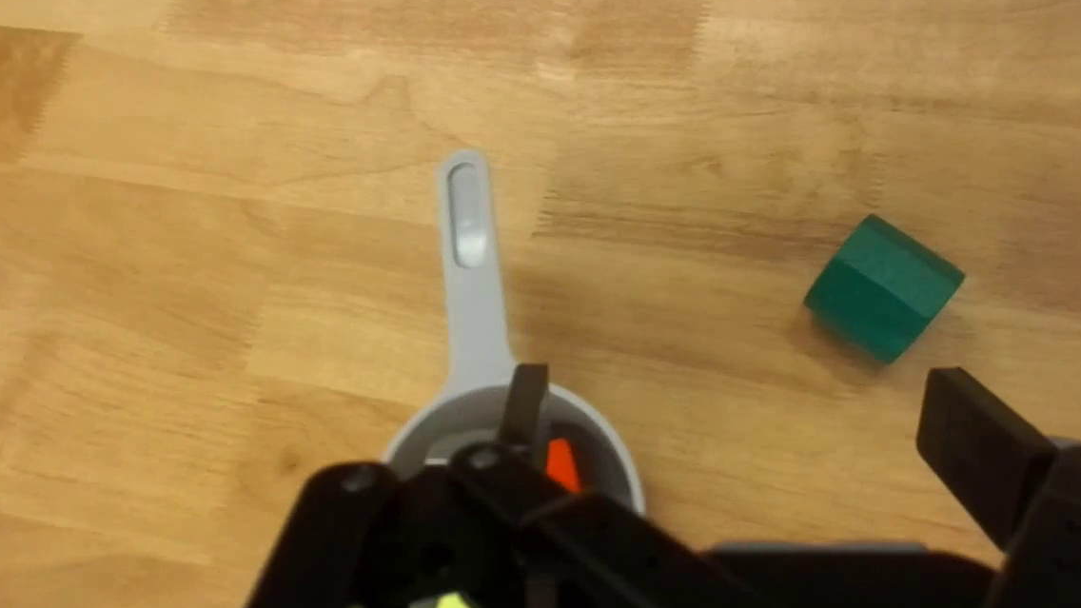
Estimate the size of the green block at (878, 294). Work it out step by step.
Actual span ≈ 4.0 cm
Endpoints: (846, 339), (917, 242)
Span in pixels = √((917 − 846)² + (339 − 242)²) = 120 px
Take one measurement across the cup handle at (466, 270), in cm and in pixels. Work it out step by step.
Actual span ≈ 1.8 cm
Endpoints: (443, 271), (498, 269)
Span in pixels = √((498 − 443)² + (271 − 269)²) = 55 px
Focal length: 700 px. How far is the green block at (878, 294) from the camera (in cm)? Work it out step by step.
Depth = focal length × actual span / span in pixels = 700 × 4.0 / 120 = 23.3 cm
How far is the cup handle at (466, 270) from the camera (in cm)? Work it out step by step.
Depth = focal length × actual span / span in pixels = 700 × 1.8 / 55 = 22.9 cm
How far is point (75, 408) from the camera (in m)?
0.301
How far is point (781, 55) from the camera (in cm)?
29.8
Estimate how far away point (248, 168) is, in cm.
32.3
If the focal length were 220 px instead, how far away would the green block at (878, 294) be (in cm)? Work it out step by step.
Depth = focal length × actual span / span in pixels = 220 × 4.0 / 120 = 7.3 cm
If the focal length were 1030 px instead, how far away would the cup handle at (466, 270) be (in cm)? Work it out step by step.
Depth = focal length × actual span / span in pixels = 1030 × 1.8 / 55 = 33.7 cm
